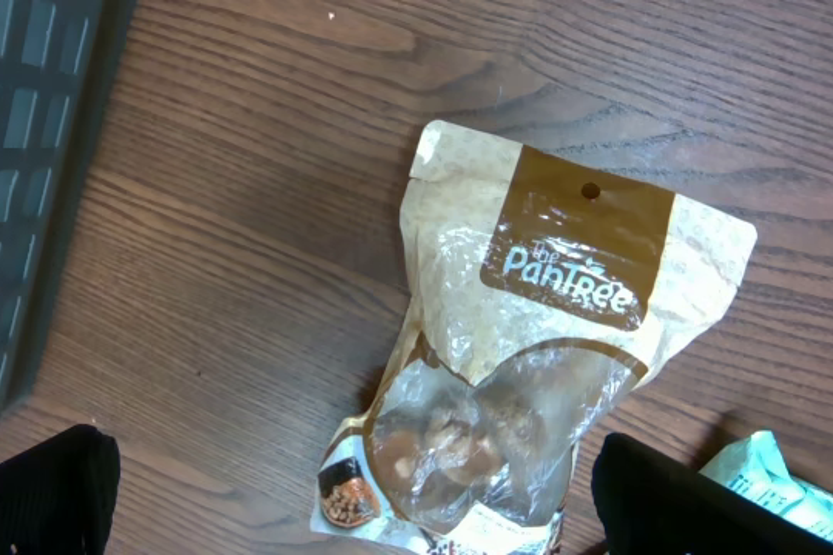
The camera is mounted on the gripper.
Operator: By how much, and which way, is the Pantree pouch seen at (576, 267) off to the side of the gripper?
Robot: 9.6 centimeters right
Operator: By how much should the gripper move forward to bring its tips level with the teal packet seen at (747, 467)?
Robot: ~9.4 centimeters
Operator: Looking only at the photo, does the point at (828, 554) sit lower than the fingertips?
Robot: yep
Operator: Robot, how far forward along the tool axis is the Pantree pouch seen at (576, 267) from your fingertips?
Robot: ~12.2 centimeters
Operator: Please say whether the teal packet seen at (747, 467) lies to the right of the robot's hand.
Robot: yep
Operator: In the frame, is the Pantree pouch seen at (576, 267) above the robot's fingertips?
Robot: yep
